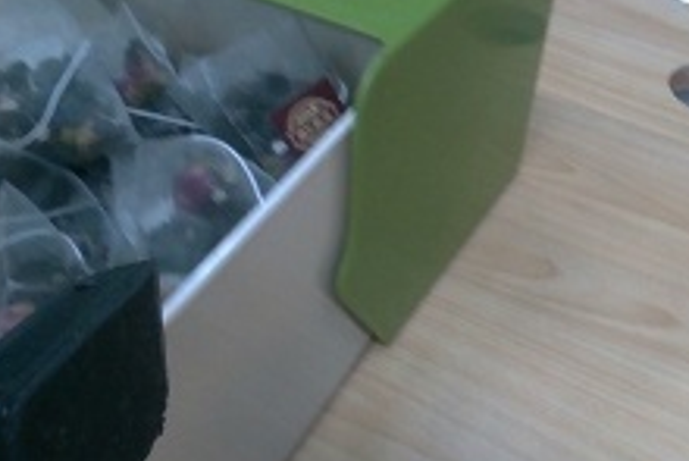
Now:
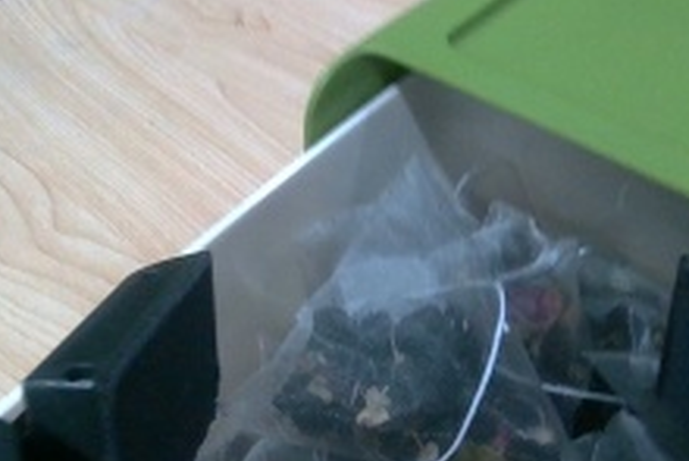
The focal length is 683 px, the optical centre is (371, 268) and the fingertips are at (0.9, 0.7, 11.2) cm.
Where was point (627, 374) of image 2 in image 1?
[200, 106]
